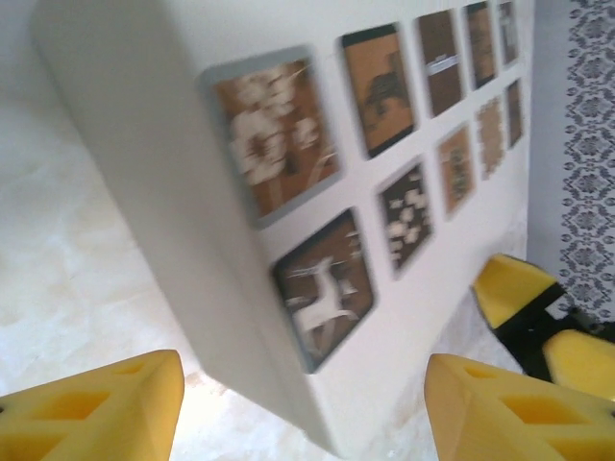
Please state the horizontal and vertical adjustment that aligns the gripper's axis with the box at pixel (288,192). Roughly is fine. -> left 0.00 m; up 0.04 m
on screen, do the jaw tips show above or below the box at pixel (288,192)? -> below
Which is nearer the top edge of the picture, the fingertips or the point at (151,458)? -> the fingertips
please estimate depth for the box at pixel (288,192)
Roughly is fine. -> about 0.10 m
